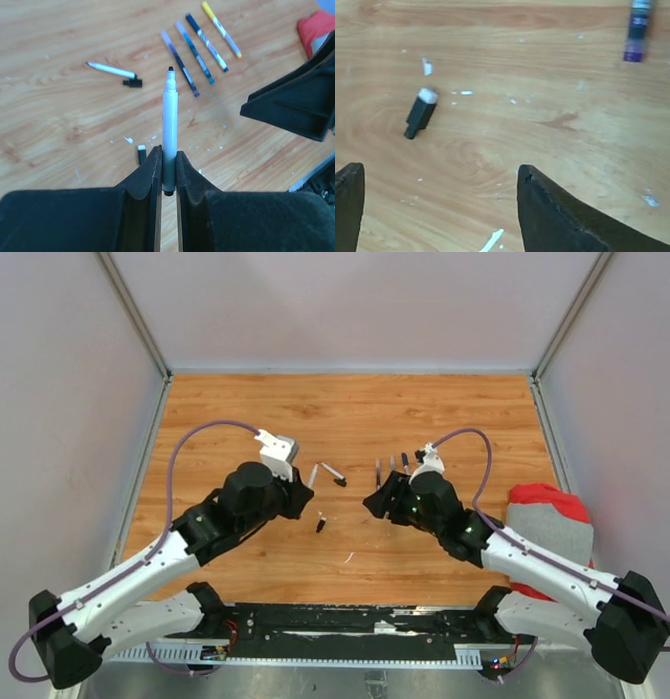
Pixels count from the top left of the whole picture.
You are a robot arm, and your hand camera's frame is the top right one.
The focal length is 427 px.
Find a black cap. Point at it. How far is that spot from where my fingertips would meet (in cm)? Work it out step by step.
Where the fingertips would meet: pixel (425, 175), depth ≈ 14.9 cm
Black cap: pixel (419, 113), depth ≈ 31.6 cm
Ahead = object depth - fingertip depth = 31.6 - 14.9 = 16.7 cm
Right of the fingertips ≈ -1.1 cm
Down from the fingertips ≈ -2.4 cm
Straight-line distance = √(ahead² + right² + down²) = √(16.7² + (-1.1)² + (-2.4)²) = 16.9 cm
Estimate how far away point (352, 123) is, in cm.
38.0
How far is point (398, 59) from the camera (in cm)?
34.5
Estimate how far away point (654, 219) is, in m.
0.228
